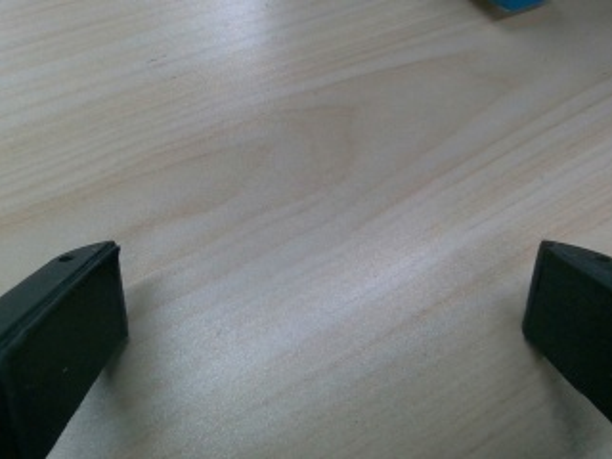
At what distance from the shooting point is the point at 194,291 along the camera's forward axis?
9.8 cm

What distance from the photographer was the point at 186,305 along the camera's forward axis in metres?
0.10

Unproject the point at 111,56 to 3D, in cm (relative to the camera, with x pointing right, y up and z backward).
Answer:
(-6.4, 5.7, -13.1)

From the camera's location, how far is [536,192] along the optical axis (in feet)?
0.38

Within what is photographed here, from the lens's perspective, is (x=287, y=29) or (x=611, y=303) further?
(x=287, y=29)

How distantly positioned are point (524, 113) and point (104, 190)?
0.12 meters

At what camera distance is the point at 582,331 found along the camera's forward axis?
0.225ft

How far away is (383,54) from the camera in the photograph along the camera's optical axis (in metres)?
0.14

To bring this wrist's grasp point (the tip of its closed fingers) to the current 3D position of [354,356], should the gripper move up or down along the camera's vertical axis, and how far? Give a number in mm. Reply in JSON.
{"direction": "down", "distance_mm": 22}

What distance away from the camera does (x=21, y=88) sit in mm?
123

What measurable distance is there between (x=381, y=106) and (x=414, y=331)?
6.9cm

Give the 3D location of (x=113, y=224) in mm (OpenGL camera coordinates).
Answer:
(-50, 1, -104)

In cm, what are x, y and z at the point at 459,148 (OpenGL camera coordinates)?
(4.4, 2.3, -12.2)

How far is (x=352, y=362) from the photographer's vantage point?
9.3 centimetres

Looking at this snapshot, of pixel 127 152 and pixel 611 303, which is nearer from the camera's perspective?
pixel 611 303

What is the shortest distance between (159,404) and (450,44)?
0.14 metres

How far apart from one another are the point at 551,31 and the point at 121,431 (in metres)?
0.18

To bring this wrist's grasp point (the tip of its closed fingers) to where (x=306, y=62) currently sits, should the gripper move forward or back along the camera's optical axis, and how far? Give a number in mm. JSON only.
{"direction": "forward", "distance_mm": 22}

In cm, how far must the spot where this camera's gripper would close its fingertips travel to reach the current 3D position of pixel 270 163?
2.8

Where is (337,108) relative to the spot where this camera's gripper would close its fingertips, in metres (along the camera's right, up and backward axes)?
(0.006, 0.043, -0.013)

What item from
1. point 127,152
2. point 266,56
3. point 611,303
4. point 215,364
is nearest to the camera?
point 611,303

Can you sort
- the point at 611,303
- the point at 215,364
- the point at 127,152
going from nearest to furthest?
the point at 611,303, the point at 215,364, the point at 127,152

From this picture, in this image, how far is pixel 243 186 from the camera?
0.11 metres

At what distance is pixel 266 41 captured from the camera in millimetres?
138

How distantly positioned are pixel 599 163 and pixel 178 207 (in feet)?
0.39

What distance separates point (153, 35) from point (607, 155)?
0.15 metres

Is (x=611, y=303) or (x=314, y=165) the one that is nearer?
(x=611, y=303)
